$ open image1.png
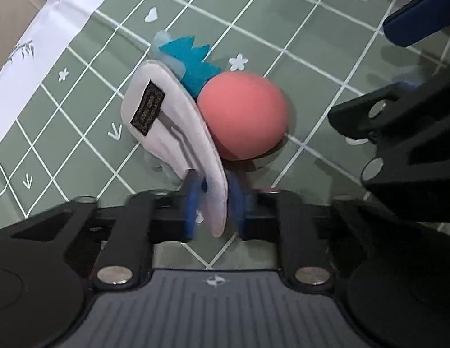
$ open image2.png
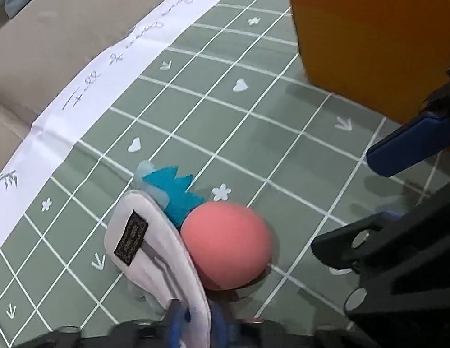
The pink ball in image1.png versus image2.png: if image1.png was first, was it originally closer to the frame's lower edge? No.
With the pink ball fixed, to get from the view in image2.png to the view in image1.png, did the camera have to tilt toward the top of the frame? No.
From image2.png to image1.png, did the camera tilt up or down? Down.
